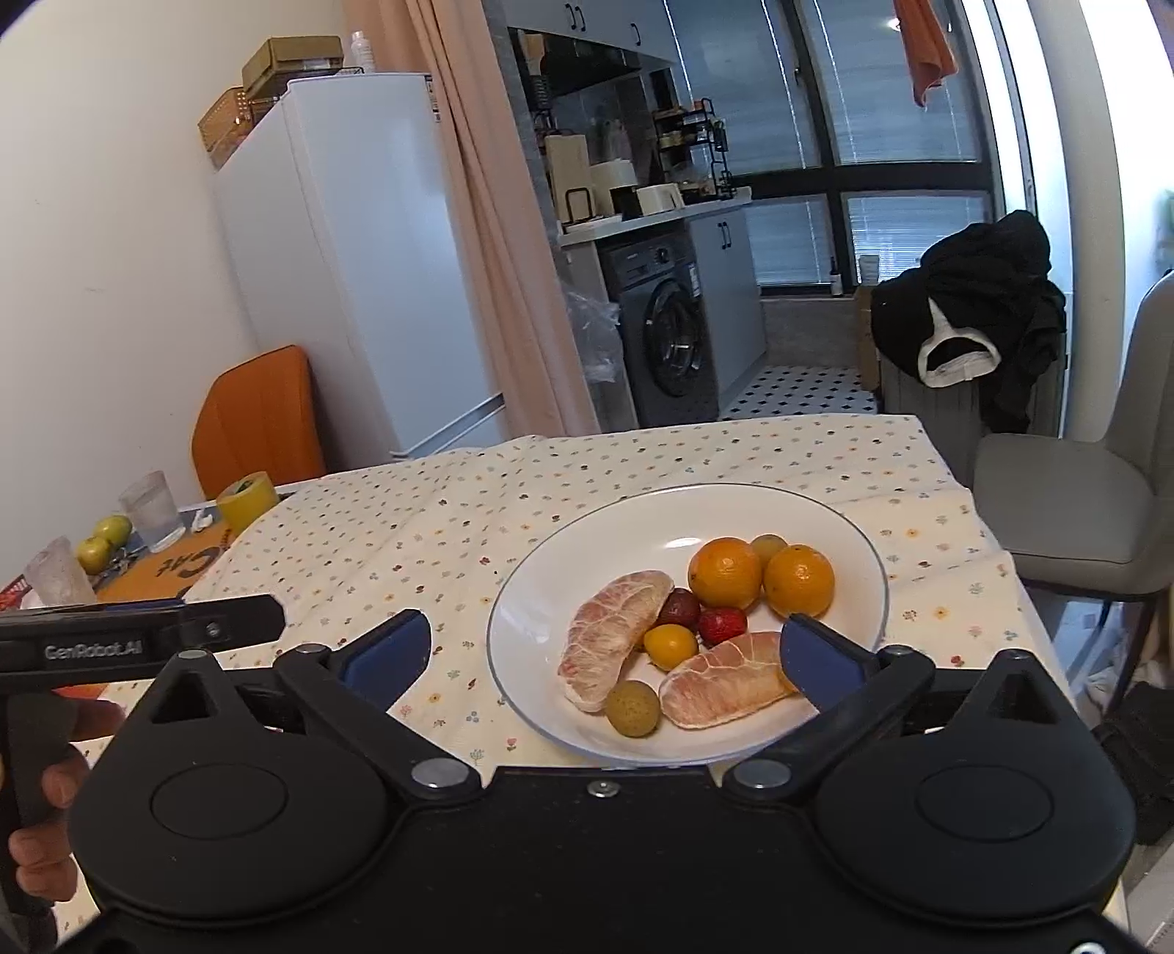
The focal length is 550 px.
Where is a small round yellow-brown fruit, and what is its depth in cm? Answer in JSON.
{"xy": [633, 707], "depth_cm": 23.1}
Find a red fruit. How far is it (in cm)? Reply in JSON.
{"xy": [719, 624], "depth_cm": 26.5}
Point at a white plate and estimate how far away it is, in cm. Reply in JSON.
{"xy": [650, 531], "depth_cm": 35.3}
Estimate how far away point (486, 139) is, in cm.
111.0
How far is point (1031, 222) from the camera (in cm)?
79.3
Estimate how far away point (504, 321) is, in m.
1.278
